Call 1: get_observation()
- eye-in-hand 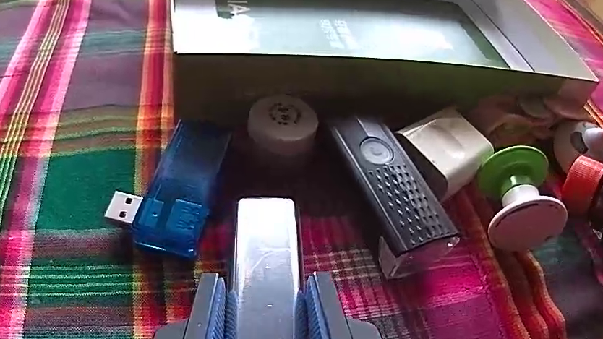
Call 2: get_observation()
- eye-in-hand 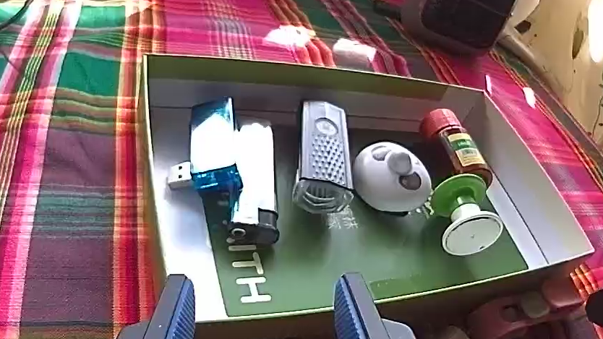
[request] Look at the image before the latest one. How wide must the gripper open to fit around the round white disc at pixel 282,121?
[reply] 1.1 inches
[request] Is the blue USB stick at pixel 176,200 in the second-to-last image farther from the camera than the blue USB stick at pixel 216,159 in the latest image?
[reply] no
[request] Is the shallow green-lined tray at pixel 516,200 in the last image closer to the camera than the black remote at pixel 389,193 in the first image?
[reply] no
